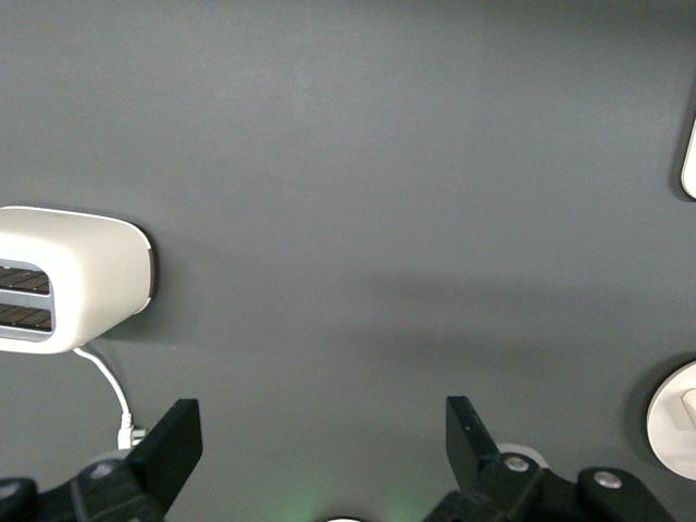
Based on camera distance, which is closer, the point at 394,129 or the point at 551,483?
the point at 551,483

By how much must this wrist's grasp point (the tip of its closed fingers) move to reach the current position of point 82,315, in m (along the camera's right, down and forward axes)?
(-0.276, -0.009, 0.280)

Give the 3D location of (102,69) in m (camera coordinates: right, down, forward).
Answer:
(-0.316, -0.250, 0.530)

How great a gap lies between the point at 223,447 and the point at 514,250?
0.527 metres

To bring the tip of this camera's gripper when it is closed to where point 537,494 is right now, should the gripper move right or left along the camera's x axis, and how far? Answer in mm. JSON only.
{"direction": "right", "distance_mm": 53}

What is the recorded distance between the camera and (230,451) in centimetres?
66.0

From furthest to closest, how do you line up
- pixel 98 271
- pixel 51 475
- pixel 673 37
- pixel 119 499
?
1. pixel 51 475
2. pixel 673 37
3. pixel 98 271
4. pixel 119 499

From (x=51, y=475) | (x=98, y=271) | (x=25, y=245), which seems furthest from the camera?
(x=51, y=475)

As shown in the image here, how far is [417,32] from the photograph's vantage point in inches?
19.75

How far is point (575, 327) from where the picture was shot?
0.581m

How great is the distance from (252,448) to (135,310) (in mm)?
280

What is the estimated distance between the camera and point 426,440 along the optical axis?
0.636m

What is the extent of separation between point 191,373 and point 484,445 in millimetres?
592

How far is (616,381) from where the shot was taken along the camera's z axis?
0.598 m

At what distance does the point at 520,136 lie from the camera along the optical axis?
0.524 metres

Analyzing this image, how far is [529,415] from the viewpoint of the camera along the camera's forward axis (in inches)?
24.30

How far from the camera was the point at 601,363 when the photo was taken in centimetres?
59.2

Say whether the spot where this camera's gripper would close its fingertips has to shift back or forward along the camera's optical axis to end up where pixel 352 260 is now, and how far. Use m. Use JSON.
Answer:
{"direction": "forward", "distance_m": 0.410}

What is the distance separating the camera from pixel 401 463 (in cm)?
64.8

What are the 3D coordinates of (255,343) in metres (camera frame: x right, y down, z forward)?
(-0.140, 0.112, 0.612)

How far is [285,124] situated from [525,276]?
1.231ft

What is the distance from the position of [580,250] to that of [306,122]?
396 mm

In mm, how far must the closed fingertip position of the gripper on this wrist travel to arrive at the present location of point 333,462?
548

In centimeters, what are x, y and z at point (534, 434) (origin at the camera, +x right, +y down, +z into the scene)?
(27.3, 25.2, 62.4)

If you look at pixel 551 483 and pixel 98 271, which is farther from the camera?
pixel 98 271

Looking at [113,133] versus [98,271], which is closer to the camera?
[98,271]

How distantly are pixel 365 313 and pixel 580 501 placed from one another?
49.6 centimetres
